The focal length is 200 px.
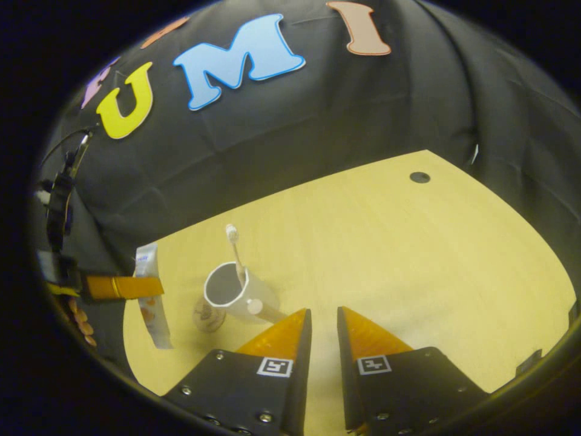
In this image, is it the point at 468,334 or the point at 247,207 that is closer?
the point at 468,334

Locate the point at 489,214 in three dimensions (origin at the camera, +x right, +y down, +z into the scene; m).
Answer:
(0.406, -0.014, 0.242)

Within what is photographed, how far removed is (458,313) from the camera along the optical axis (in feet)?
0.523

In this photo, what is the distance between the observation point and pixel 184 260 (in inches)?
18.97

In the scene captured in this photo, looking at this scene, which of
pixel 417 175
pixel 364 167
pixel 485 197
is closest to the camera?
pixel 485 197

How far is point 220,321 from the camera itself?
29.6cm

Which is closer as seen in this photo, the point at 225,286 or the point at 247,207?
the point at 225,286

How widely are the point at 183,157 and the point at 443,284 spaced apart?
0.724m

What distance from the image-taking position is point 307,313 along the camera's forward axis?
13.5 cm

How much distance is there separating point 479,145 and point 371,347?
2.568 ft

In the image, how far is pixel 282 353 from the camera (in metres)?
0.080

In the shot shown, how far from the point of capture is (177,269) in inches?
18.15

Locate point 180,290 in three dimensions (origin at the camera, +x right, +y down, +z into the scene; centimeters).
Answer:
(-28.0, 19.5, 39.2)

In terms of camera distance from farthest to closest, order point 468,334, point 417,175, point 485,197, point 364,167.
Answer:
point 364,167, point 417,175, point 485,197, point 468,334

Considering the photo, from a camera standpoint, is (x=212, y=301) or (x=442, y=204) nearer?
(x=212, y=301)

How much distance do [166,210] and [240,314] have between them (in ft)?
1.937

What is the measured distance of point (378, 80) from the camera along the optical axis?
398 millimetres

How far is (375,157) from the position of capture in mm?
580

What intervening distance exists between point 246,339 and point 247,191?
491 mm

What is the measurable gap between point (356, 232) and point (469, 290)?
0.804ft

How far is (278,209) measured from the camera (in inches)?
20.71

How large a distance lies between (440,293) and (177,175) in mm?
746

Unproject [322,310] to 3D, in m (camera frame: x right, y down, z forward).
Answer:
(0.044, 0.159, 0.260)
